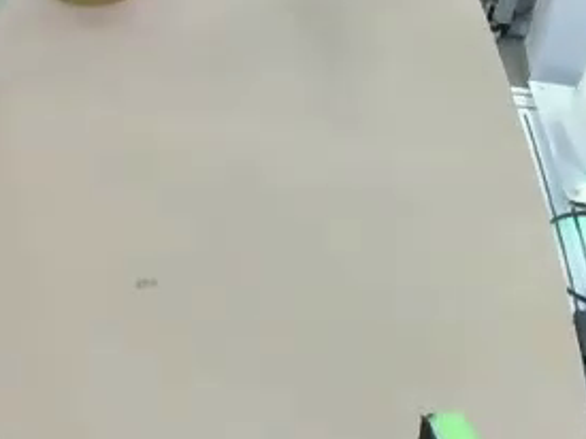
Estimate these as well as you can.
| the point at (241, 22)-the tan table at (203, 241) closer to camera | The tan table at (203, 241) |
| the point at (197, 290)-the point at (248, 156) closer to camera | The point at (197, 290) |
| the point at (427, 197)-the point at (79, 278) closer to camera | The point at (79, 278) |
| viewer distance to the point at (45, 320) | 55.9 centimetres |
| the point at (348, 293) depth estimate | 61.4 centimetres |
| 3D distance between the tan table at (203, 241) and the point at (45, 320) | 14.7 centimetres |
